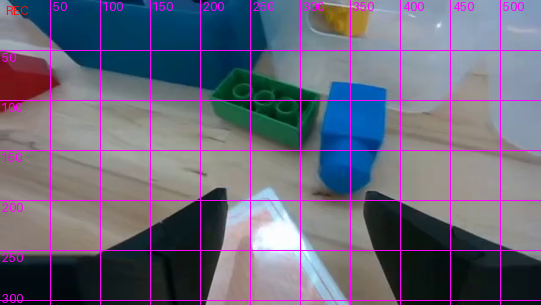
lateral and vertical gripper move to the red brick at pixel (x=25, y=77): 20.7 centimetres to the left, 3.6 centimetres up
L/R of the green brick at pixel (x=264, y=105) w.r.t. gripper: Left
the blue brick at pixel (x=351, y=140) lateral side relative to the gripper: Right
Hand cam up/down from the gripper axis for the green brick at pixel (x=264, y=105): Up
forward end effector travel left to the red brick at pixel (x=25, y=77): 12.9 centimetres
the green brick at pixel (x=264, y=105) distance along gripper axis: 7.5 centimetres
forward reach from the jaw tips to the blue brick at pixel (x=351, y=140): 3.9 centimetres
